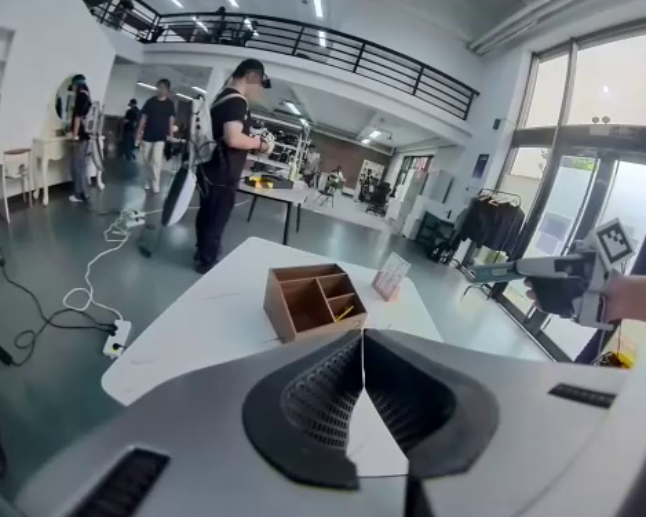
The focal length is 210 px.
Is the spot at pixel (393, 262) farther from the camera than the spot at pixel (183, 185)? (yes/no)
no
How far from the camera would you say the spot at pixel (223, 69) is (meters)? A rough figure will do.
approximately 3.0 m
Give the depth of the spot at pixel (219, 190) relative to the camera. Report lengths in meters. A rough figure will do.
approximately 1.4 m
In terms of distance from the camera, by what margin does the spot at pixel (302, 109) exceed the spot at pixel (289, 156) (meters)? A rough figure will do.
approximately 0.7 m
